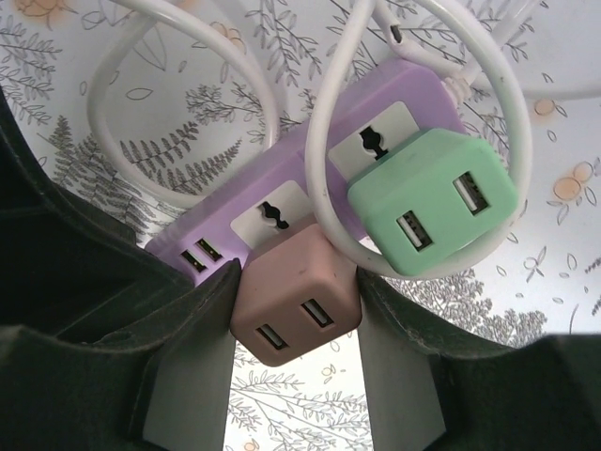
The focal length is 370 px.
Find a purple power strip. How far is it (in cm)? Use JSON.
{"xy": [397, 80], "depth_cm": 12.2}
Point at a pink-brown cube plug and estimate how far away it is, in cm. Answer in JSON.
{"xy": [297, 301], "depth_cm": 11.4}
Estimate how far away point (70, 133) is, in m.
0.18
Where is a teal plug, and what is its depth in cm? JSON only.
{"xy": [441, 190], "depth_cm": 10.1}
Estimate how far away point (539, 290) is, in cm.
19.9
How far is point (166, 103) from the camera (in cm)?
17.3
